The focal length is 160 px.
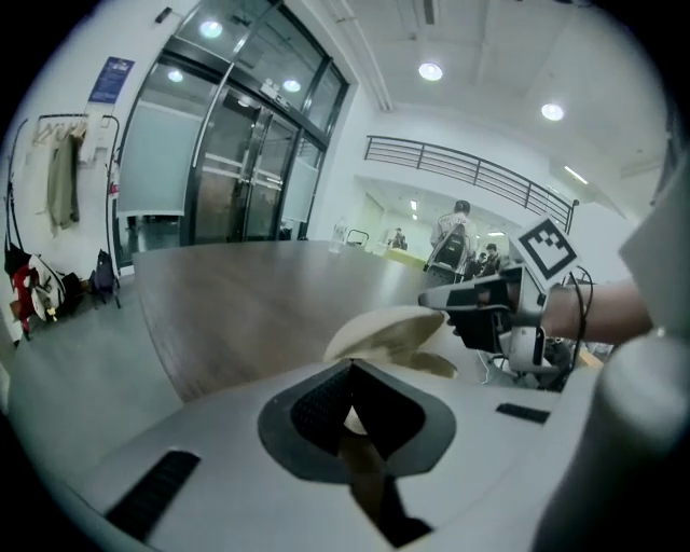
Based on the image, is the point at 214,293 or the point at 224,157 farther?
the point at 224,157

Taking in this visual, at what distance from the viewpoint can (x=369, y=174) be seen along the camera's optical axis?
3850mm

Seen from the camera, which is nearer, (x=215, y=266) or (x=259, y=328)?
(x=259, y=328)

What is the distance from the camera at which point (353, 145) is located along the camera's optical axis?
3.445m

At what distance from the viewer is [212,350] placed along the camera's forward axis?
0.486 ft

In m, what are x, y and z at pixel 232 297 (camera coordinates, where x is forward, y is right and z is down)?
(0.257, -0.209, 0.036)

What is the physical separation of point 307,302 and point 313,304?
1.2 centimetres

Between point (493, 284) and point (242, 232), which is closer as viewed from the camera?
point (493, 284)

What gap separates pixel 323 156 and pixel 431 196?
2.829 metres

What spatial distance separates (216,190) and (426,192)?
4275 mm

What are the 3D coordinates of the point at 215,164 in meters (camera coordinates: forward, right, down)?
(1.576, -1.804, -1.536)

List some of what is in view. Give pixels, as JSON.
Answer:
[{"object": "case", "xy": [390, 333]}]

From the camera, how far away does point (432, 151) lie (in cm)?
323.1

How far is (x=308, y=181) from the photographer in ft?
10.770

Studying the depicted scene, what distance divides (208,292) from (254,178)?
2.822 metres

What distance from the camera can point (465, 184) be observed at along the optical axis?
118.72 inches

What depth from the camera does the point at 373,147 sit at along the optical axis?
149.92 inches

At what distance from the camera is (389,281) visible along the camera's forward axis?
0.609 metres
